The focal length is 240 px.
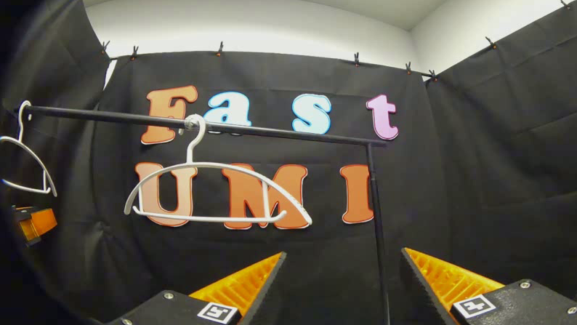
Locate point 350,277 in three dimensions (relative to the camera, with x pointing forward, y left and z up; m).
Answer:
(0.999, -0.272, -0.653)

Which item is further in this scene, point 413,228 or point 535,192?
point 413,228

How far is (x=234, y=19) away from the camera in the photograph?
164.4cm

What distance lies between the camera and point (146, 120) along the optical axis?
370 mm

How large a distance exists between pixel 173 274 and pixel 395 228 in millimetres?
1141

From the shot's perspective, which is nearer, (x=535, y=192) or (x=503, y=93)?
(x=535, y=192)

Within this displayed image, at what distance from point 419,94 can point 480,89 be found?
43.5cm

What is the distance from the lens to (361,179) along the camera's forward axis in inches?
44.53

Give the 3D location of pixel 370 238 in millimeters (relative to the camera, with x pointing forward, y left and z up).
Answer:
(1056, -387, -436)

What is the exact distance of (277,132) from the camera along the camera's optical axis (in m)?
0.477

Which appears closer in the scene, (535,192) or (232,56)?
(535,192)

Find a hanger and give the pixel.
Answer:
(216, 201)

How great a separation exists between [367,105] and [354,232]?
782mm

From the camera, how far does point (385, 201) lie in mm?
1108

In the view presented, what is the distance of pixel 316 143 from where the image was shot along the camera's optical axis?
1160 millimetres

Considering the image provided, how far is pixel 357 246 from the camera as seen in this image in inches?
41.02

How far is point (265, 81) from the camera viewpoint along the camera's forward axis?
1174 millimetres

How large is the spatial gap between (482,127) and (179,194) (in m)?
1.631
